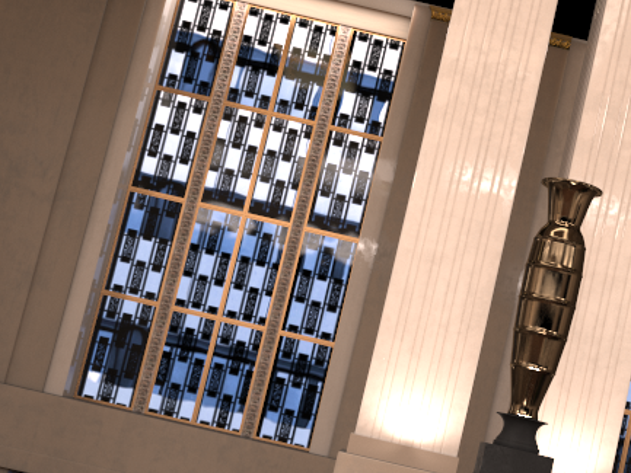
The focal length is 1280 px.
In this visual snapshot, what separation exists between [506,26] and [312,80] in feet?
25.3

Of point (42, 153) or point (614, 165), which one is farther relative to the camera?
point (42, 153)

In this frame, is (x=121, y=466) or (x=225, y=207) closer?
(x=121, y=466)

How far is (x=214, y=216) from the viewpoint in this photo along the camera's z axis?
640 inches

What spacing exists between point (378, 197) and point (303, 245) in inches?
47.4

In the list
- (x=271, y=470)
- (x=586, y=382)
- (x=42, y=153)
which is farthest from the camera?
(x=42, y=153)

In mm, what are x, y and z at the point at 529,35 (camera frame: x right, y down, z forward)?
(1490, -1398, 8870)

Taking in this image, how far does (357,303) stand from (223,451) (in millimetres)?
2365

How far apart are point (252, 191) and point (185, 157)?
3.11 feet

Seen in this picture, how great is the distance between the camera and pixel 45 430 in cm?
1497

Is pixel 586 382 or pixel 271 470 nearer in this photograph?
pixel 586 382

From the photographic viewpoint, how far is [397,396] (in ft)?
28.0

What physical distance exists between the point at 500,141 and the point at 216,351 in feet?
26.0

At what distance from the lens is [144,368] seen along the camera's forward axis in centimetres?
1598

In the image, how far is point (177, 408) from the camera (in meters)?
15.9

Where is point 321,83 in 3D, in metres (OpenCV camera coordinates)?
(0.08, -1.95, 16.45)

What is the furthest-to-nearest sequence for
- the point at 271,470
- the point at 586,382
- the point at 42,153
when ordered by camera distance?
the point at 42,153
the point at 271,470
the point at 586,382

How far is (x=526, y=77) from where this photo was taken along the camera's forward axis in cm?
882

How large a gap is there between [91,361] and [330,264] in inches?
125

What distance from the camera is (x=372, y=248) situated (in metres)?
15.5

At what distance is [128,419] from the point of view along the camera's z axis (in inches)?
588

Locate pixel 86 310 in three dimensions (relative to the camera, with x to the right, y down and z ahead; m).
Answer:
(-2.73, 0.90, 15.66)

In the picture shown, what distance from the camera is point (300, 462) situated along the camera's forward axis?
14.8 meters
